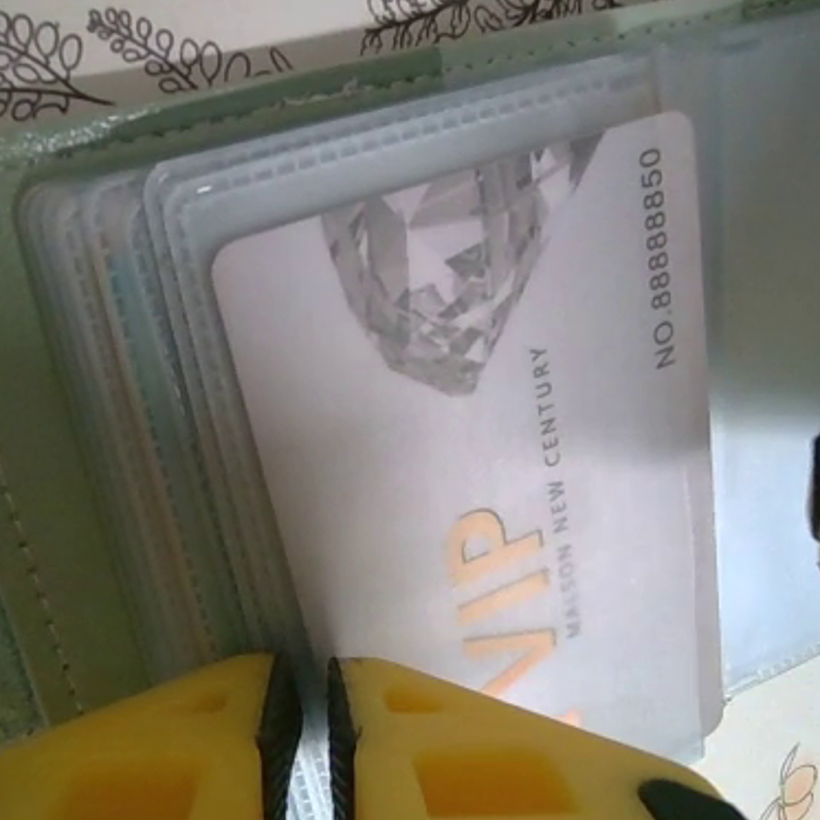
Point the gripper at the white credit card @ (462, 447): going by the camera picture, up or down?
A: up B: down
A
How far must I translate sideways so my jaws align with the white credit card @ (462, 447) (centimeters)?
1.6 cm right.
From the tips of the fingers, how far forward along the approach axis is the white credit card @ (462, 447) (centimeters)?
0.9 cm.
